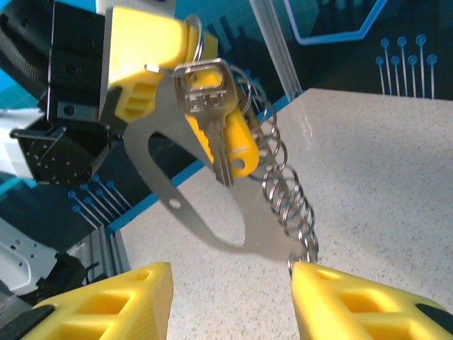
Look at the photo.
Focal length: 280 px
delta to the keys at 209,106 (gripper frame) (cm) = 1.0 to the left, 4.3 up, 5.9 forward
